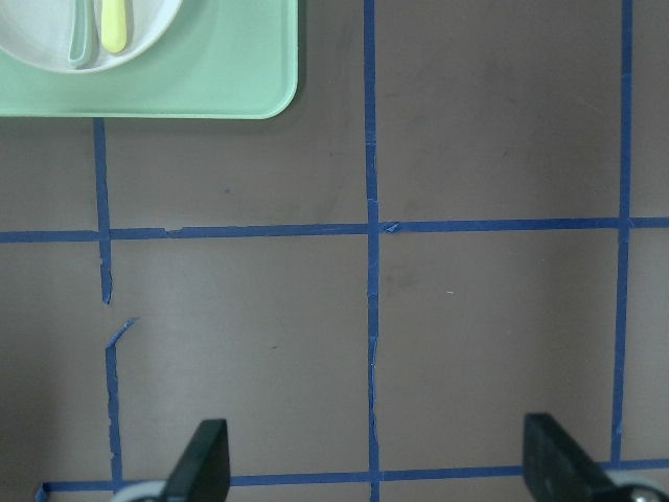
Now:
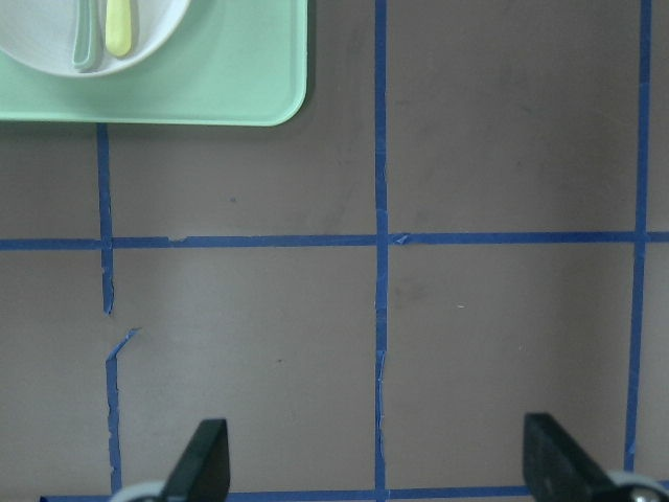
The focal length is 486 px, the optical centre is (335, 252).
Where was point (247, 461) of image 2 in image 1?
[244, 446]
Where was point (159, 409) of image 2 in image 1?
[158, 396]
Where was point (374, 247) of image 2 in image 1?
[365, 235]
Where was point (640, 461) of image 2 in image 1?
[626, 441]
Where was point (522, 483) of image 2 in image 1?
[514, 466]
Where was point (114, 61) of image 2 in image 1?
[109, 57]
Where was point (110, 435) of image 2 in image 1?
[110, 422]
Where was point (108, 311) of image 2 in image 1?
[106, 301]
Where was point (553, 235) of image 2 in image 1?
[539, 222]
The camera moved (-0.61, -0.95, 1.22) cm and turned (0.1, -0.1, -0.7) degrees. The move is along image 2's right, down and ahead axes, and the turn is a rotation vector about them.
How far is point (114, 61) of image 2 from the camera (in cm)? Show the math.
In image 1: (109, 57)
Lens distortion: small
Corrected for the turn = (109, 57) rotated by (-0.1, 0.1, 0.7) degrees = (113, 55)
Parallax in y = 55 − 61 = -6 px, too small to triangulate
Estimated depth ≈ 41.3 cm
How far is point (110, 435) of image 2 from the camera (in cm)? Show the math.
In image 1: (110, 422)
Lens distortion: small
Corrected for the turn = (110, 422) rotated by (-0.1, 0.1, 0.7) degrees = (109, 420)
Parallax in y = 420 − 435 = -15 px
Pixels from centre = 420 − 252 = 168 px
Depth = (focal length × move down − pixels from centre × move ahead) ÷ parallax = (486 × (-0.95) − 168 × 1.22) ÷ (-15) = (-461.7 − 204.96) ÷ (-15) = -666.66 ÷ (-15) = 44.4 cm
